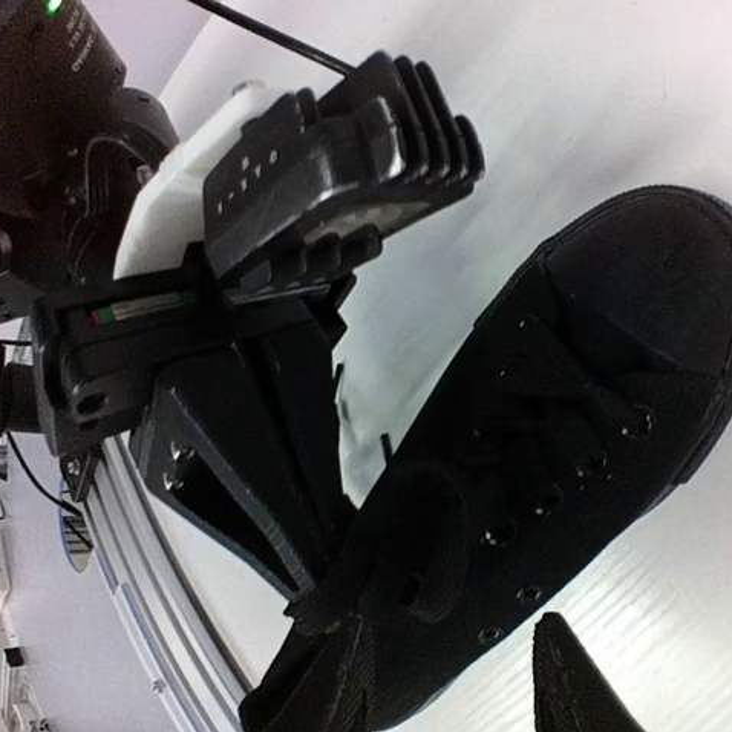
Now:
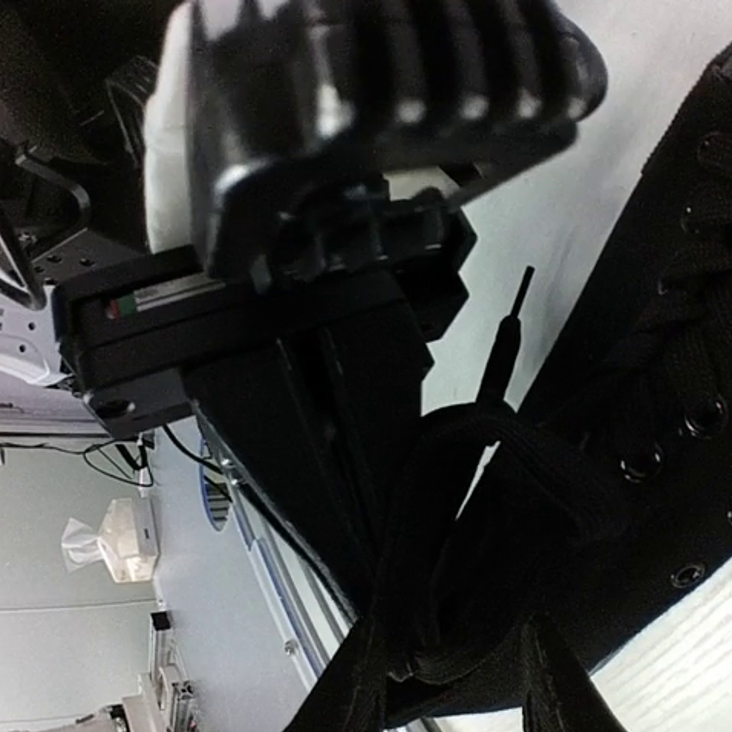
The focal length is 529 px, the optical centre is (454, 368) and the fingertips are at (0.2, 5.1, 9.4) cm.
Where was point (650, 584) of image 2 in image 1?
[463, 641]
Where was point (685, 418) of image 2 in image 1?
[485, 531]
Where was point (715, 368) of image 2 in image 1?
[508, 500]
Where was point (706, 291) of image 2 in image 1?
[506, 443]
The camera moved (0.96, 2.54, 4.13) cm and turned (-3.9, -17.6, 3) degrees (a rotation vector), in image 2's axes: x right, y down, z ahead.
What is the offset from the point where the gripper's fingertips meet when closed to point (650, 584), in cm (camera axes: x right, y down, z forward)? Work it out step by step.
Match in image 1: (463, 641)
Lens distortion: too large to triangulate
Depth by eye ≈ 10.5 cm
Right of the camera ≈ 4.3 cm
Down from the camera ≈ 4.8 cm
From the fingertips = (right, down, depth) - fingertips = (4.3, 4.8, 10.5) - (0.2, 5.1, 9.4) = (4.1, -0.3, 1.1) cm
Is that point where the fingertips would close? maybe
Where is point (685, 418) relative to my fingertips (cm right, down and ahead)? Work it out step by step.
Match in image 1: (485, 531)
Lens distortion: significant, but it mostly cancels in the depth
Corrected for the turn = (485, 531) rotated by (3.9, 17.6, -3) degrees = (663, 496)
Disparity in y = 496 - 418 = 78 px
Pixels from centre = 496 - 368 = 128 px
Depth = (focal length · move down - pixels from centre · move ahead) / disparity = (529 · 2.54 - 128 · 4.13) / 78 = (1343.66 - 528.64) / 78 = 815.02 / 78 = 10.4 cm
Right of the camera ≈ 4.9 cm
Down from the camera ≈ 1.1 cm
From the fingertips = (right, down, depth) - fingertips = (4.9, 1.1, 10.4) - (0.2, 5.1, 9.4) = (4.7, -4.0, 1.0) cm
Is that point where the fingertips would close? no
